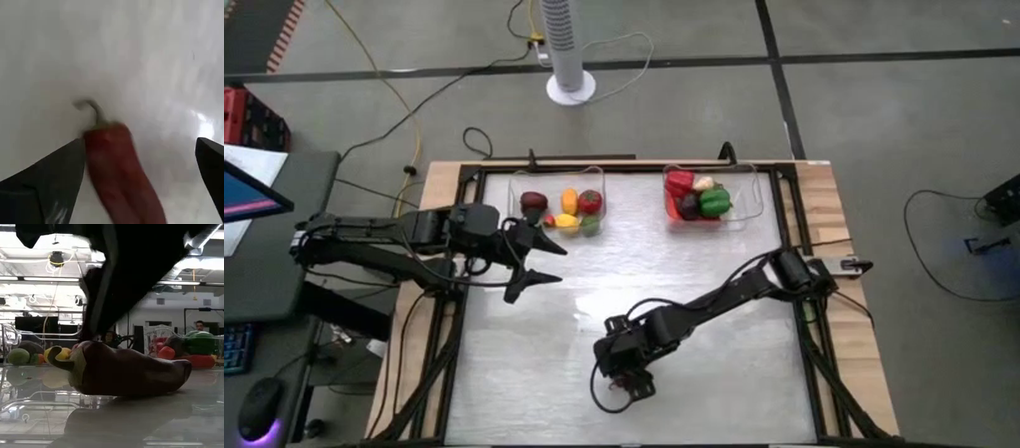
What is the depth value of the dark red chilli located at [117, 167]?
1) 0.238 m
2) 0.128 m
2

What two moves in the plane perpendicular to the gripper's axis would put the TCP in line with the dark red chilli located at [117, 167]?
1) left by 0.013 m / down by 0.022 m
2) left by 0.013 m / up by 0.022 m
1

